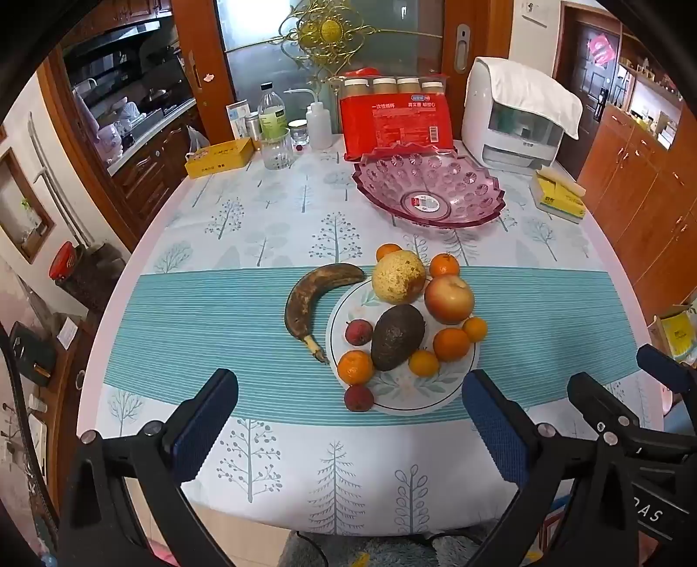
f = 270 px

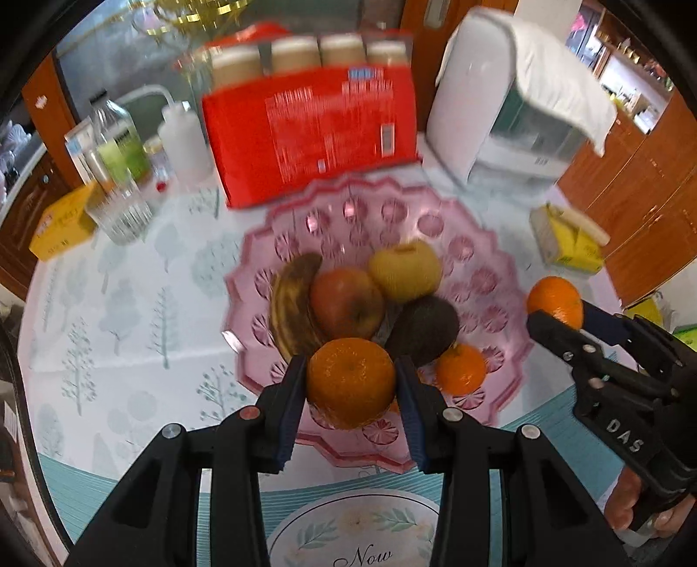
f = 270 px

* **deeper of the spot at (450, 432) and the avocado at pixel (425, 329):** The avocado at pixel (425, 329).
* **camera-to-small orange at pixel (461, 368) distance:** 19 cm.
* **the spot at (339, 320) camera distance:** 21 cm.
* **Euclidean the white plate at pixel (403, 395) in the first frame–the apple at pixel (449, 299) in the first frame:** 13 cm.
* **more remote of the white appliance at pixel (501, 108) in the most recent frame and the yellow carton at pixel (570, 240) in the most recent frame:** The yellow carton.
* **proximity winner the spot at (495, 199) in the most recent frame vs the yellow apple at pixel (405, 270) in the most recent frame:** The yellow apple at pixel (405, 270) in the most recent frame.
